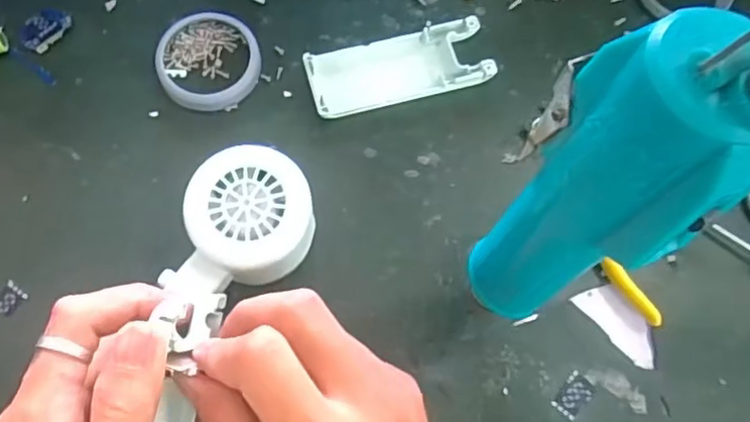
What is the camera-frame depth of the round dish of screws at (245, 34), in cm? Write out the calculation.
Edge pixels: (154, 61), (261, 61)
Physical span across the view: about 6.1 cm
Span in pixels = 261 - 154 = 107 px
Focal length: about 640 px
Distance = focal length * physical span / span in pixels = 640 * 6.1 / 107 = 36.5 cm
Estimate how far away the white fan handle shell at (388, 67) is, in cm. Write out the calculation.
Edge pixels: (314, 103), (494, 59)
Physical span across the view: about 10.7 cm
Span in pixels = sqrt((494 - 314)^2 + (103 - 59)^2) = 185 px
Distance = focal length * physical span / span in pixels = 640 * 10.7 / 185 = 37.0 cm
